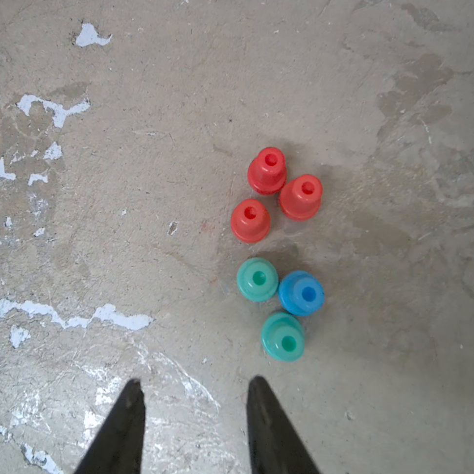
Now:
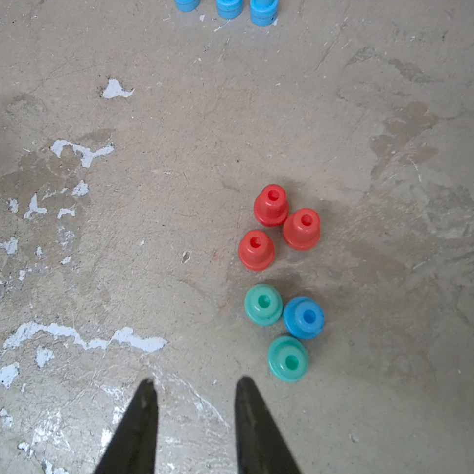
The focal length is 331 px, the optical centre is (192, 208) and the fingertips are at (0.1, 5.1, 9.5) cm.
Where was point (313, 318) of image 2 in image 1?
[313, 296]
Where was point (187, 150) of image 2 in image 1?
[174, 107]
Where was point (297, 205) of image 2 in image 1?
[296, 171]
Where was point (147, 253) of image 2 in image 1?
[129, 224]
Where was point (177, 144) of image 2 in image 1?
[162, 100]
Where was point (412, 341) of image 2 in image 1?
[414, 316]
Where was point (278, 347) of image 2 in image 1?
[274, 325]
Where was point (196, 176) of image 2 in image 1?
[183, 137]
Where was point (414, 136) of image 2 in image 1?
[426, 93]
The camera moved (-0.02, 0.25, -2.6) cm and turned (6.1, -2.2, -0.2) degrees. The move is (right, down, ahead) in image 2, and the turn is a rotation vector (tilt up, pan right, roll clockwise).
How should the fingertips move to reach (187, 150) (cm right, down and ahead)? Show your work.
In image 1: (174, 107)
Lens distortion: small
With the camera's turn undone = (174, 107) rotated by (-6.1, 2.2, 0.2) degrees = (187, 145)
Parallax in y = 145 − 150 = -5 px, too small to triangulate
Depth ≈ 28.7 cm
Right of the camera ≈ -0.4 cm
Down from the camera ≈ -4.8 cm
From the fingertips = (right, down, depth) − fingertips = (-0.4, -4.8, 28.7) − (0.1, 5.1, 9.5) = (-0.5, -9.9, 19.2) cm
Is that point where the fingertips would close? no
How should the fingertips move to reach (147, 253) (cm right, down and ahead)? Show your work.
In image 1: (129, 224)
Lens distortion: small
With the camera's turn undone = (129, 224) rotated by (-6.1, 2.2, 0.2) degrees = (141, 259)
Parallax in x = 141 − 147 = -6 px, too small to triangulate
Depth ≈ 26.5 cm
Right of the camera ≈ -3.6 cm
Down from the camera ≈ 3.4 cm
From the fingertips = (right, down, depth) − fingertips = (-3.6, 3.4, 26.5) − (0.1, 5.1, 9.5) = (-3.7, -1.7, 17.0) cm
Is that point where the fingertips would close? no
